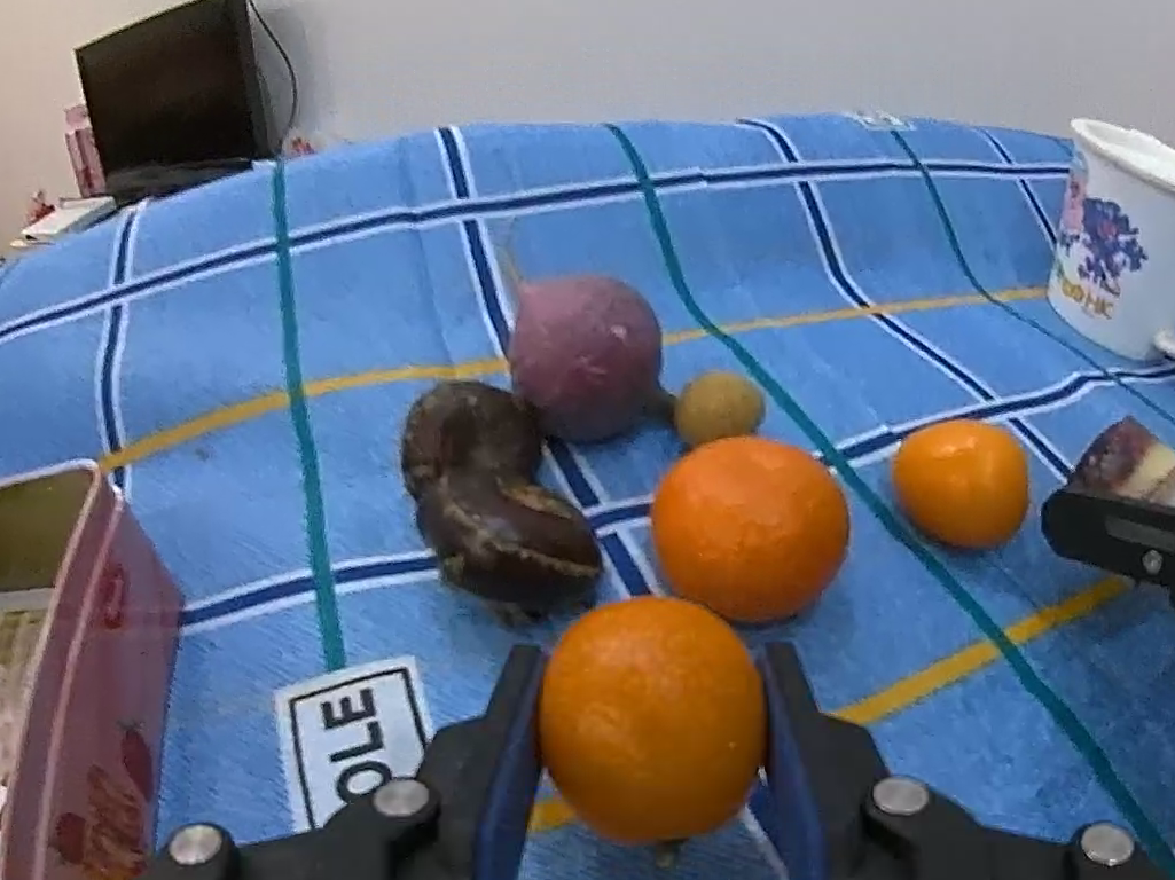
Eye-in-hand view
Q: Confirm or deny: the orange near (649, 699) is wider than 8 centimeters. (Y/N)
A: N
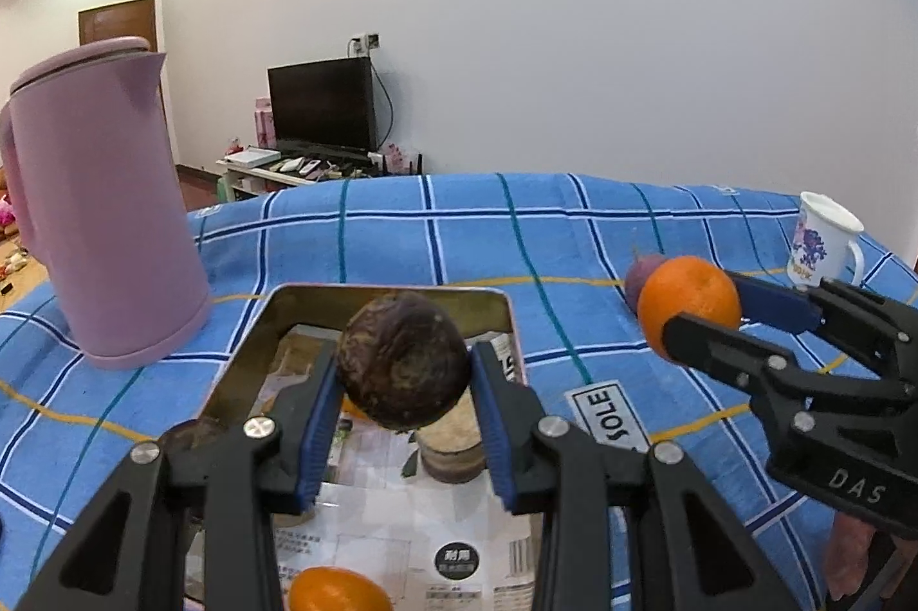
Q: Confirm or deny: the dark brown fruit near (402, 354) is wider than 8 centimeters. (Y/N)
A: N
